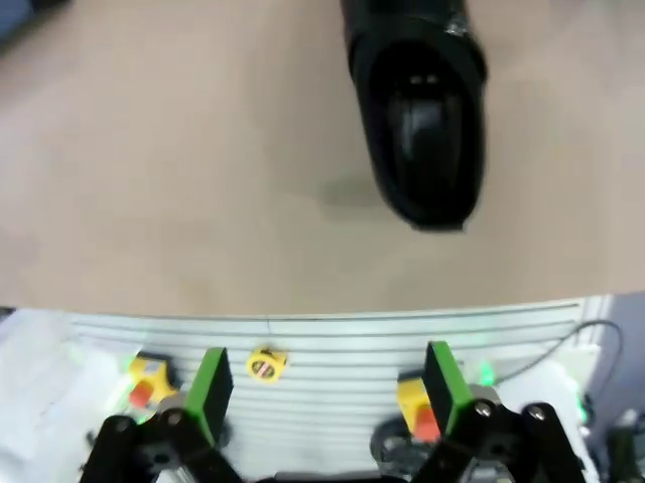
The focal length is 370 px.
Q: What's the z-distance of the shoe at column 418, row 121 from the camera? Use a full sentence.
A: Seen from the camera, the shoe at column 418, row 121 lies at a depth of 0.183 meters.
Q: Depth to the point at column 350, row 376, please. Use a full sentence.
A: In camera coordinates, the point at column 350, row 376 has a depth of 0.567 meters.
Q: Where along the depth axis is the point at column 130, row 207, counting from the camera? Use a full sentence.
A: In this image, the depth of the point at column 130, row 207 is roughly 0.334 meters.
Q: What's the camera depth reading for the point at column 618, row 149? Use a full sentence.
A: The distance from the camera to the point at column 618, row 149 comes out to 0.232 meters.
